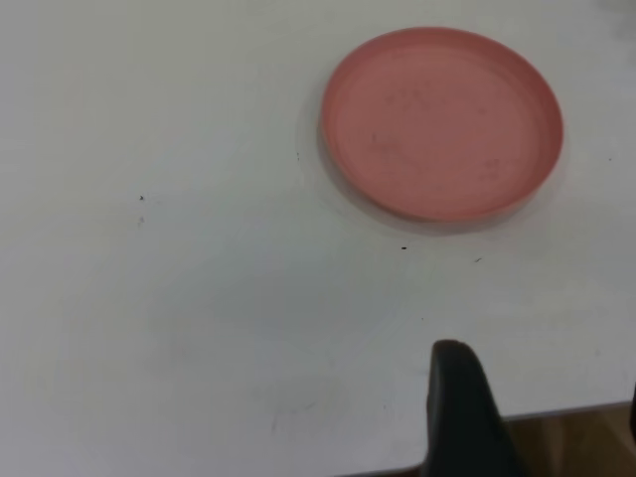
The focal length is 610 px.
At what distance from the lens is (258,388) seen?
0.427m

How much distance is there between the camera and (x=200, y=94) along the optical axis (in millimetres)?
541

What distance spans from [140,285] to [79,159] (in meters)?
0.129

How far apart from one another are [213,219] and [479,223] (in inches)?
8.39

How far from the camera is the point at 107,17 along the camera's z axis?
57.8 cm

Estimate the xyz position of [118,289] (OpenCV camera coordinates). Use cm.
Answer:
(-15.4, 3.3, 45.7)

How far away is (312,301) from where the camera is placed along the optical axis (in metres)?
0.457

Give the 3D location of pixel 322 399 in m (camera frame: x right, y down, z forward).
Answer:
(-0.002, 0.108, 0.424)

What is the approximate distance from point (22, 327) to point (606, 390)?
0.418 metres

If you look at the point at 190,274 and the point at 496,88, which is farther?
the point at 496,88

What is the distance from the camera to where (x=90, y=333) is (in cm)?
44.2

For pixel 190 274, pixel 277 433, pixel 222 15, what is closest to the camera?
pixel 277 433

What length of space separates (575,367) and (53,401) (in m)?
0.366

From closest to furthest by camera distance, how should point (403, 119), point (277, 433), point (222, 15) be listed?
point (277, 433) < point (403, 119) < point (222, 15)

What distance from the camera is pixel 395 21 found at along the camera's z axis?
0.586 meters

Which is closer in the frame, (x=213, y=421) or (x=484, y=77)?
(x=213, y=421)

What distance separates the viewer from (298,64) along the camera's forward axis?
0.559 m

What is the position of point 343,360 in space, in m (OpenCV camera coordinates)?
(0.013, 0.082, 0.437)

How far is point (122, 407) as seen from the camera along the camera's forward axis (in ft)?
1.375

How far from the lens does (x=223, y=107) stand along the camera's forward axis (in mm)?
535

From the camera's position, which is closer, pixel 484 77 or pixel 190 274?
pixel 190 274

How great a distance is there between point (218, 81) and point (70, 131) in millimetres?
133

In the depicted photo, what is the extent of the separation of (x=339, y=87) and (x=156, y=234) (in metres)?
0.202
